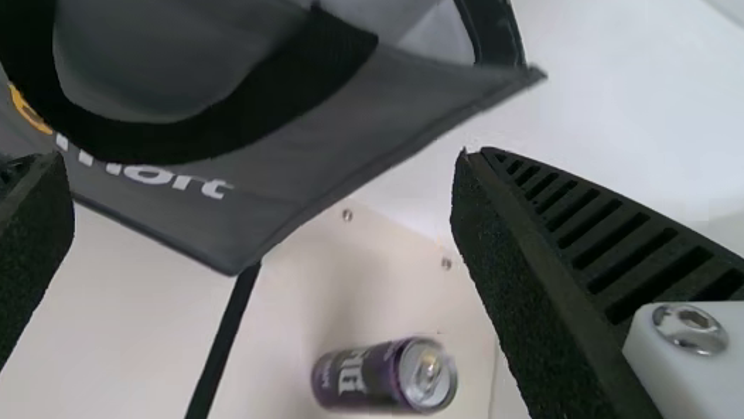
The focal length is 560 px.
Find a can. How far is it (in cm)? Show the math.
Location: (384, 375)
Edge pixels: (382, 412), (385, 341)
Size in pixels = √((385 - 382)² + (412 - 341)²) = 71 px
Actual size ≈ 5.6 cm
Depth = focal length × actual size / size in pixels = 560 × 5.6 / 71 = 44.2 cm
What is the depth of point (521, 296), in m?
0.08
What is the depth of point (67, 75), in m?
0.27
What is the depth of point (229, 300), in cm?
53.8
